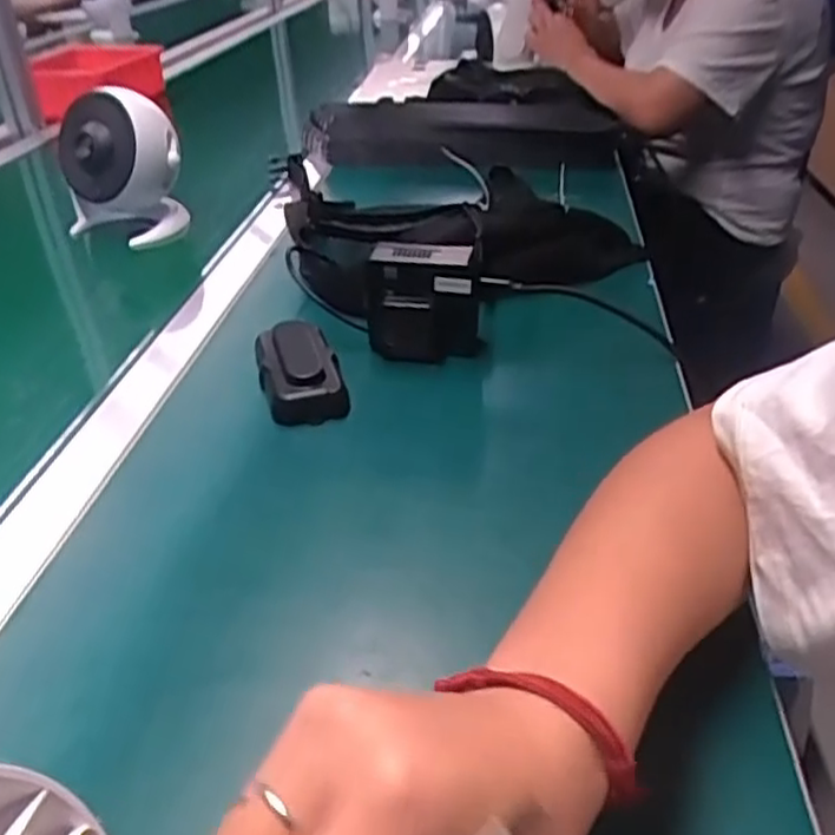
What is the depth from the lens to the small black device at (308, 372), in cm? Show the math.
Edge pixels: (282, 321), (315, 425)
Actual size across the line of sight: about 7.4 cm
Apparent size = sqrt((315 - 282)^2 + (425 - 321)^2) = 109 px
Focal length: about 800 px
Depth = focal length * actual size / apparent size = 800 * 7.4 / 109 = 54.3 cm
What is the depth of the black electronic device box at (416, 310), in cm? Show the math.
Edge pixels: (423, 244), (423, 363)
Actual size across the line of sight: about 8.4 cm
Apparent size = 363 - 244 = 119 px
Depth = focal length * actual size / apparent size = 800 * 8.4 / 119 = 56.5 cm
